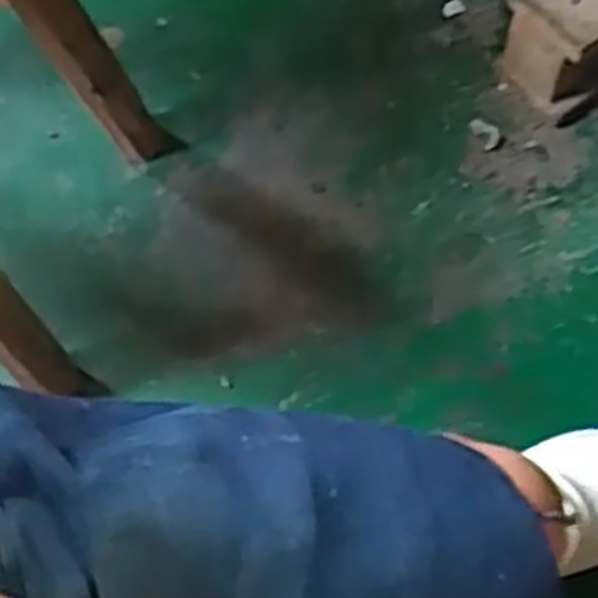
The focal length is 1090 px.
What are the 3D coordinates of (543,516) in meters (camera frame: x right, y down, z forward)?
(0.103, 0.092, 0.457)

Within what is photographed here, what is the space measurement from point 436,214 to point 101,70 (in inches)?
13.73

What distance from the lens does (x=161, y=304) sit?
1.08m

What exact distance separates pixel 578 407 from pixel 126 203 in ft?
1.58

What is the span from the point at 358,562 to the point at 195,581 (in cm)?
6.6

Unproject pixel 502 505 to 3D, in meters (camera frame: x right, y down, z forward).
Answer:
(0.085, 0.086, 0.451)

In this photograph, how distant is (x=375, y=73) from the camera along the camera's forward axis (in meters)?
1.18

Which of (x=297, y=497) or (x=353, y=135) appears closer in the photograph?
(x=297, y=497)

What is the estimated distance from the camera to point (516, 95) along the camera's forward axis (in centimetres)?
114.3

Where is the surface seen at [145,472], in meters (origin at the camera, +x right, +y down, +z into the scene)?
(-0.059, 0.066, 0.412)

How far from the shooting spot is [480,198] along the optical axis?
3.625 ft

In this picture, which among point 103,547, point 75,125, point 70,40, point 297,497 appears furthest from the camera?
point 75,125

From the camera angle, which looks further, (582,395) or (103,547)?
(582,395)

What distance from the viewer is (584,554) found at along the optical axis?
0.91 meters

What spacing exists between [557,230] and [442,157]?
0.14 metres

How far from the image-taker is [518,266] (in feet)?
3.52

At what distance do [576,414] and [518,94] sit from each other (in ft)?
1.13

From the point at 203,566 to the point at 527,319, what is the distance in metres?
0.71

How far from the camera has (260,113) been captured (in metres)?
1.17

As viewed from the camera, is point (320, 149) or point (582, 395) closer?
point (582, 395)

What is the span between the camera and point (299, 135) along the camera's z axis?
117.5 cm

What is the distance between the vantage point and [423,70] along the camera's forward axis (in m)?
1.18

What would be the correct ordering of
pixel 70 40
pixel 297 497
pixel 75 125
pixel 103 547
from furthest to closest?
pixel 75 125, pixel 70 40, pixel 297 497, pixel 103 547
